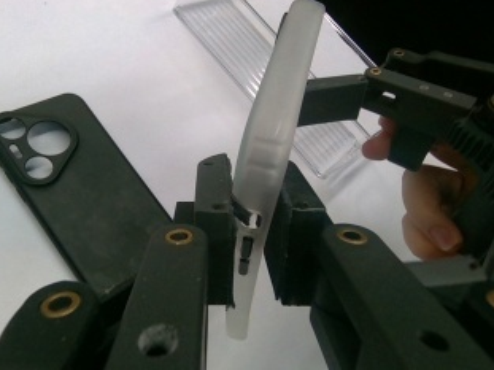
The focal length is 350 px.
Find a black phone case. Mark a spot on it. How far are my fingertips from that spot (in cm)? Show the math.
Where the fingertips would meet: pixel (238, 185), depth ≈ 11.2 cm
Black phone case: pixel (99, 211), depth ≈ 24.0 cm
Forward = object depth - fingertip depth = 24.0 - 11.2 = 12.8 cm
Right of the fingertips ≈ -8.6 cm
Down from the fingertips ≈ 2.0 cm
Distance = sqrt(forward^2 + right^2 + down^2) = sqrt(12.8^2 + (-8.6)^2 + 2.0^2) = 15.5 cm
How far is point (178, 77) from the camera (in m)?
0.341
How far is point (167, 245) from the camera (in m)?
0.071
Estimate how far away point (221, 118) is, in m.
0.338
